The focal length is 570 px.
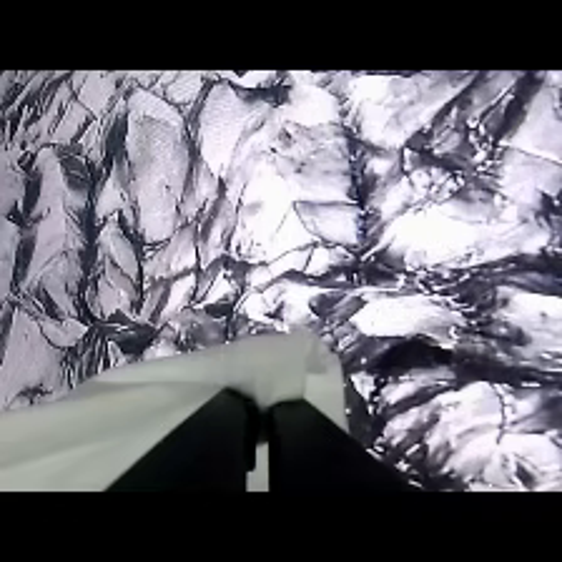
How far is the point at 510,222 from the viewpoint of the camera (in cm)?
18.9

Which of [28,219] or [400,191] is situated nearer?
[400,191]

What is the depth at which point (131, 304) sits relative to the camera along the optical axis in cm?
23.3

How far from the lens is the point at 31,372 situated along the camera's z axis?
24.9 cm

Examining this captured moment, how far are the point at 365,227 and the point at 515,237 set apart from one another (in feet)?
0.160

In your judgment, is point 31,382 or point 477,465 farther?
point 31,382

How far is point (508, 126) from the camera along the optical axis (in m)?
0.188

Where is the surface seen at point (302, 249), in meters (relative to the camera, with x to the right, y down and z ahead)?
(0.021, -0.023, 0.211)

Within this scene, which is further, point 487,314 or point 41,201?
point 41,201

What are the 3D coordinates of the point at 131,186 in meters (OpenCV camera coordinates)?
(-0.045, -0.050, 0.232)

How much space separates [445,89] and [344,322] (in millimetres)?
86

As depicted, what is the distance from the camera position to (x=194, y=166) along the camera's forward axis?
0.223 m

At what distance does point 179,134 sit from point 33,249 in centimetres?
8.1

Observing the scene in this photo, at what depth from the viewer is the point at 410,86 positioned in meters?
0.198

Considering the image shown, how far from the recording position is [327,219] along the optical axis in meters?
0.209

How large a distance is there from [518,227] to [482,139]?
0.103 feet

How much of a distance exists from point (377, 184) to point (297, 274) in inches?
1.67

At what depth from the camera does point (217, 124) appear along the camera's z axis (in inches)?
8.65

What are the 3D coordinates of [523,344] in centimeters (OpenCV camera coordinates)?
(9.0, 1.1, 18.7)

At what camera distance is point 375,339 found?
20.3 centimetres

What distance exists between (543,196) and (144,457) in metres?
0.148
